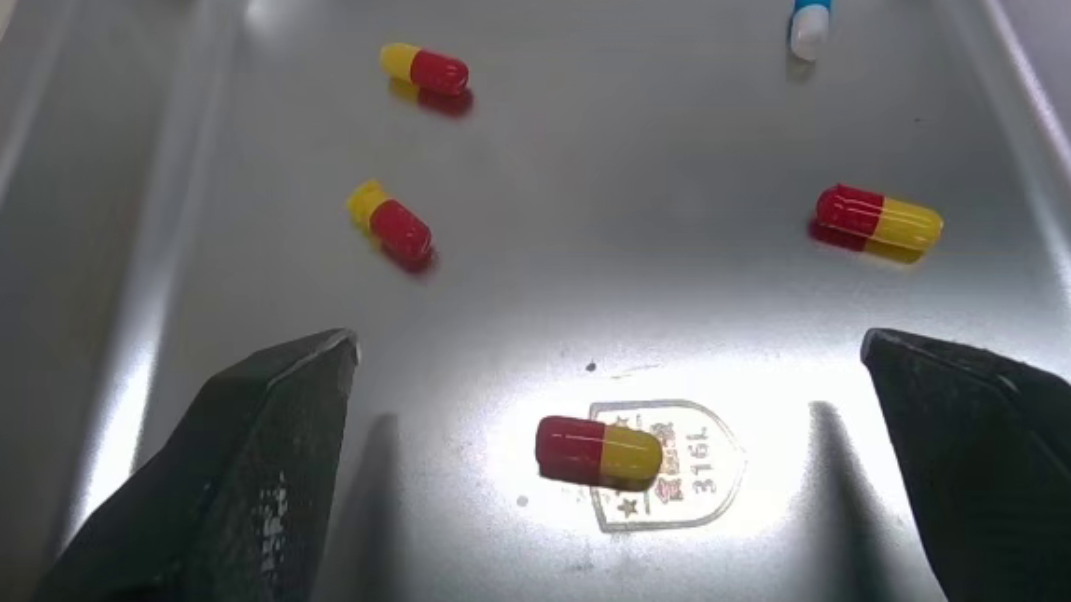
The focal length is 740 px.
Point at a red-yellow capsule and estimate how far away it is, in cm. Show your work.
Position in the image: (577, 450)
Edge pixels: (537, 444), (660, 462)
Size in pixels = sqrt((660 - 537)^2 + (462 - 444)^2) = 124 px
Actual size ≈ 1.9 cm
Depth = focal length * actual size / size in pixels = 740 * 1.9 / 124 = 11.3 cm
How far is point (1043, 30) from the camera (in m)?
0.13
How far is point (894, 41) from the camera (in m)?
0.15
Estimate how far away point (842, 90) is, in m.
0.14
